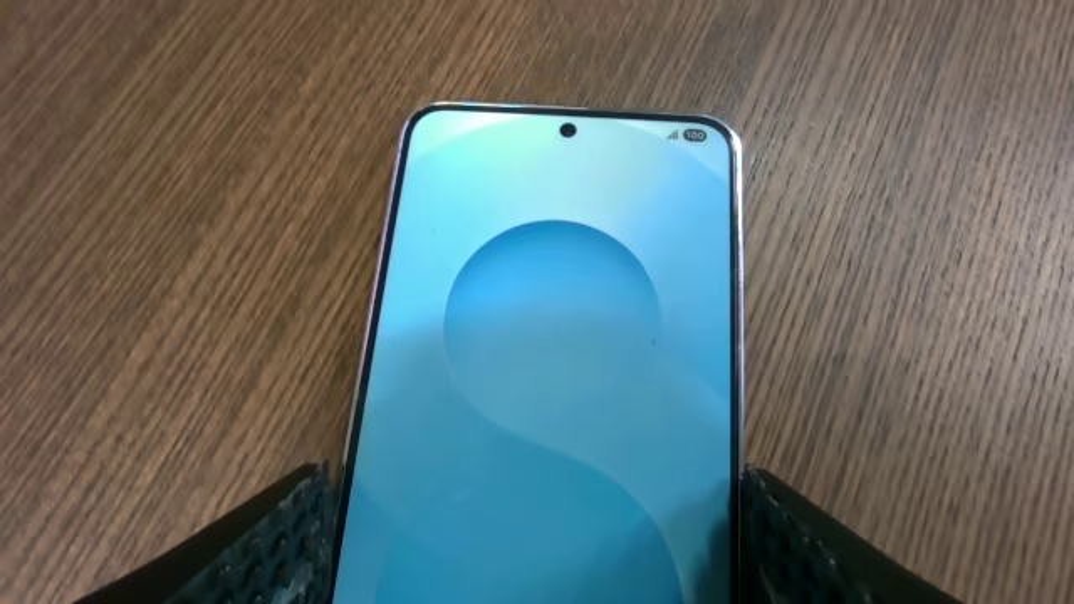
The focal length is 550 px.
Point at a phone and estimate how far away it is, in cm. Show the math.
Location: (542, 462)
Endpoints: (365, 351), (742, 365)
Span in pixels = sqrt((742 - 365)**2 + (365 - 351)**2) = 377 px
Physical span ~ 6.7 cm
Distance from the camera = focal length * physical span / span in pixels = 550 * 6.7 / 377 = 9.8 cm
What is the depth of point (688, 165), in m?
0.106
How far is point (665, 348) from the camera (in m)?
0.096
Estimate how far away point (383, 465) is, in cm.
9.3
